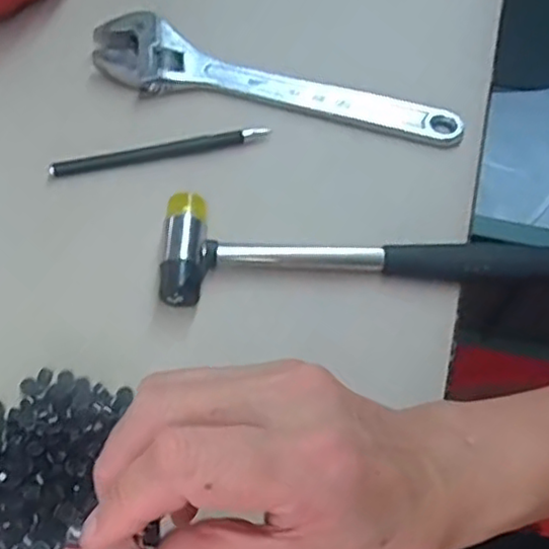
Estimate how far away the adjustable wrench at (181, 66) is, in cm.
44.7
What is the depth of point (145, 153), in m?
0.419
